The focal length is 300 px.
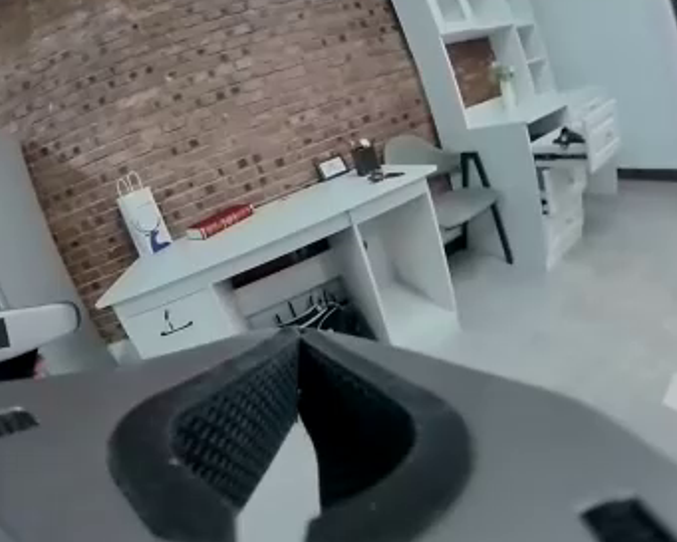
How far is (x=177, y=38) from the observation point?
0.979 metres

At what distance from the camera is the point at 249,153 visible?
4.255 feet

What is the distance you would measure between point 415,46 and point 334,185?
3.131 feet

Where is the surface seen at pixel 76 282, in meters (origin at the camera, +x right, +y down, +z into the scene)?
(-1.247, 0.132, 1.167)

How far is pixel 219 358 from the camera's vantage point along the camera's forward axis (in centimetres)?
9.0

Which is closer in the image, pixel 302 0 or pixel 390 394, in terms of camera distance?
pixel 390 394

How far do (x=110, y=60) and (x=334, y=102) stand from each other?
1139 mm

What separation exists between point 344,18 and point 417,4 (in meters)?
0.403

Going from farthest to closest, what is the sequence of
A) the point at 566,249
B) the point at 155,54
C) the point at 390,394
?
the point at 566,249 → the point at 155,54 → the point at 390,394

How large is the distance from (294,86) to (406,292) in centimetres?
117.3

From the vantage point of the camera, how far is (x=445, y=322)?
1.324 m

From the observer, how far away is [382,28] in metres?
1.336

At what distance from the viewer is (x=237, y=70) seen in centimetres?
113.9

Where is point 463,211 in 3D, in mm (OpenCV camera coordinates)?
(565, -247, 1305)

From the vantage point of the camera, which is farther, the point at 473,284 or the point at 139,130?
the point at 473,284

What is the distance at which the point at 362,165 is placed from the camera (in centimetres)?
121.2

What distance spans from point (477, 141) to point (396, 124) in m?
0.456

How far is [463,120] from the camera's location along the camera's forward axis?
1377 millimetres

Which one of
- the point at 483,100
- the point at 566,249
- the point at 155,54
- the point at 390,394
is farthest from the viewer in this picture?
the point at 483,100

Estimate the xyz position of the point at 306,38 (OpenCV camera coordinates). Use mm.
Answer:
(-134, -1156, 1208)

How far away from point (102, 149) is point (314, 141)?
103.5 cm

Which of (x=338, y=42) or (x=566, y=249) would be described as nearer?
(x=338, y=42)

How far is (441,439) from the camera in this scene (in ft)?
0.198
